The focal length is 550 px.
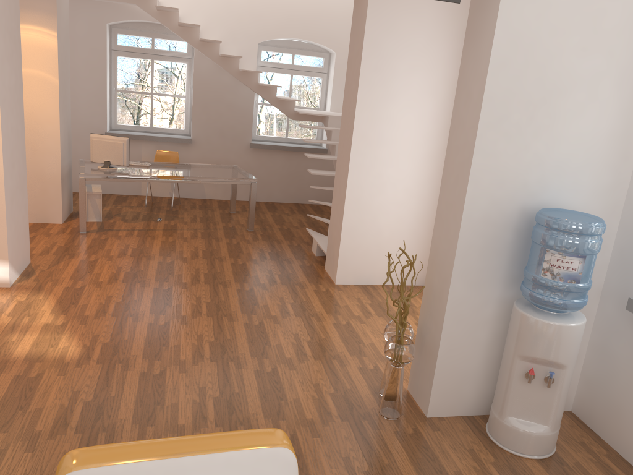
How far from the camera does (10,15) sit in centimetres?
478

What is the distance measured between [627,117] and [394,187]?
267 centimetres

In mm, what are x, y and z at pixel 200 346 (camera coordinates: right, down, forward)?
(-910, 856, 4302)

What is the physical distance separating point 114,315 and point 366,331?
218cm

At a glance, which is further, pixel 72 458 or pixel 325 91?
pixel 325 91

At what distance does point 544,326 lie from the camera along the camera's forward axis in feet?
10.3

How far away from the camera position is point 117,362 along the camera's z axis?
12.9 ft

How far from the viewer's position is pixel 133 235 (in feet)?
22.7

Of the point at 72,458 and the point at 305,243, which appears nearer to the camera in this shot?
the point at 72,458

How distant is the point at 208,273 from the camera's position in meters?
5.90

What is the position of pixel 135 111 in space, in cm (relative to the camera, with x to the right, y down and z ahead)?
(-352, -245, 1067)

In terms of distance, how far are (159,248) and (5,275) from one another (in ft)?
5.97

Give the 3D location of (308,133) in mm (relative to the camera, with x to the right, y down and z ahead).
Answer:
(-175, -2190, 11526)

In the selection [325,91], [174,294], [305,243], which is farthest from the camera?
[325,91]

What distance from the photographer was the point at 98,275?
552 cm

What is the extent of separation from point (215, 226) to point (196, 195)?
1.75 m

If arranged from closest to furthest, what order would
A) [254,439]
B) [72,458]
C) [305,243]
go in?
[72,458]
[254,439]
[305,243]

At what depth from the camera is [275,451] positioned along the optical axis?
2194mm

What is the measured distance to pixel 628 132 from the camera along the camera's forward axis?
3.38m

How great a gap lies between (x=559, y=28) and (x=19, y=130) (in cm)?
464

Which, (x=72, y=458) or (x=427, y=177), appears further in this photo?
(x=427, y=177)

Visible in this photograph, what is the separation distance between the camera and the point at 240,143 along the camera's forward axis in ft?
30.2

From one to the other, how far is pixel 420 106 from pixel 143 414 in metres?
3.91
